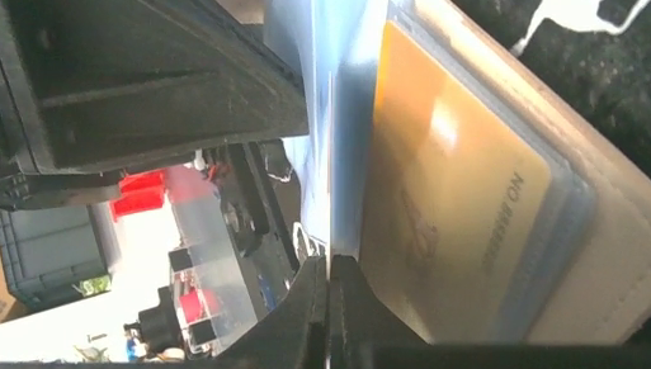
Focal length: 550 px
> Say which is more distant from the camera: the spot at pixel (345, 159) or the spot at pixel (593, 287). Answer in a sentence.
In this photo, of the spot at pixel (345, 159) and the spot at pixel (593, 287), the more distant one is the spot at pixel (345, 159).
> Estimate depth: the spot at pixel (107, 209). Answer in a sentence.
The spot at pixel (107, 209) appears at a camera distance of 2189 millimetres.
> Roughly how far is the spot at pixel (198, 184) from the spot at pixel (140, 179) in the actual scene? Answer in a sentence.
From the spot at pixel (198, 184) to the spot at pixel (140, 179) it is 277 millimetres.
> Looking at this photo, what's the depth of the spot at pixel (447, 198)? Answer in a sentence.
The depth of the spot at pixel (447, 198) is 115 millimetres.
> Tell me if the spot at pixel (612, 232) is beyond 33 millimetres from the camera.
yes
> In this picture, how far from the camera is the spot at pixel (140, 179)? Answer in a sentence.
From where the picture was taken, the spot at pixel (140, 179) is about 755 millimetres away.
> The spot at pixel (198, 184) — depth? Answer in a sentence.
Measured from the camera, the spot at pixel (198, 184) is 513 millimetres away.
